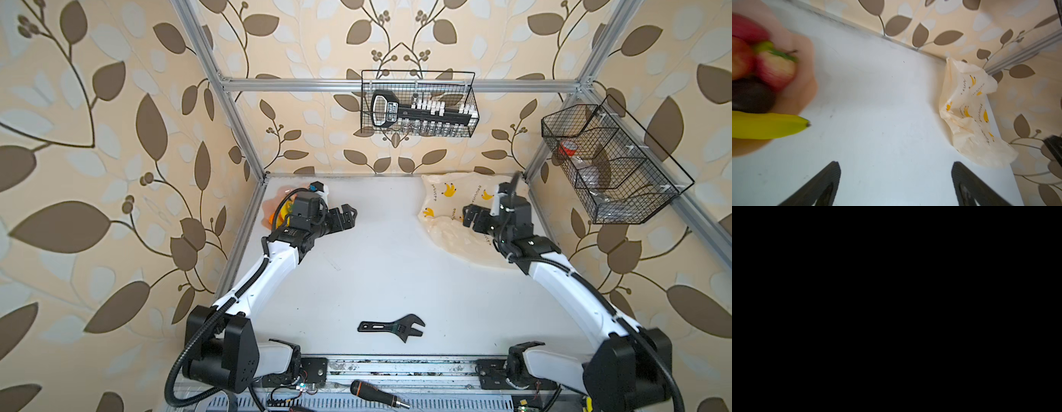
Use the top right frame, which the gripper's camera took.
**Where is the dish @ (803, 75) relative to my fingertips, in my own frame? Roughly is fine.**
Left 178 millimetres, then up 32 millimetres, then forward 157 millimetres.

